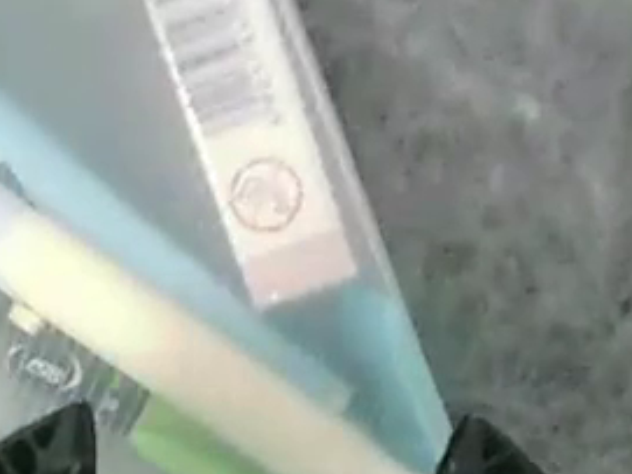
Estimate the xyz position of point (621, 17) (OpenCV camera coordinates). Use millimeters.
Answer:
(46, -34, 172)

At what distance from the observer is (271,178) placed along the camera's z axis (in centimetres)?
16.6

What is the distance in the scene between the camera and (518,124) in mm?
170

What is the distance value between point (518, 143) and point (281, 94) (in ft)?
0.125

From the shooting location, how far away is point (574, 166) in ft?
0.565

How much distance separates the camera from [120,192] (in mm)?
162

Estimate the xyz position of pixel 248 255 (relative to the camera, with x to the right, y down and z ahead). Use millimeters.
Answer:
(-11, 3, 166)

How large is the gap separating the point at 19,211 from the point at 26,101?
0.017m

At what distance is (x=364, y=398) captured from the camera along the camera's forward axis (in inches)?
6.69

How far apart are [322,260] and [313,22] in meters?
0.037

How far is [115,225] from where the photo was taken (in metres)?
0.162

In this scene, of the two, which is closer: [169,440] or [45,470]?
[45,470]

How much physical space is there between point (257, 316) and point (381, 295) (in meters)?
0.020

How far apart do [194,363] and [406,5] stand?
0.211 ft

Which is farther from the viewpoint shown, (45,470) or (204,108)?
(204,108)

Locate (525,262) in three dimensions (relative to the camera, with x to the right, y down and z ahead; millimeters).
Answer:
(33, 4, 172)

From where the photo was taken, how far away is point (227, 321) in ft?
0.544

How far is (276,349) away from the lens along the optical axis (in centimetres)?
16.7

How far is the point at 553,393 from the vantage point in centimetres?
17.4
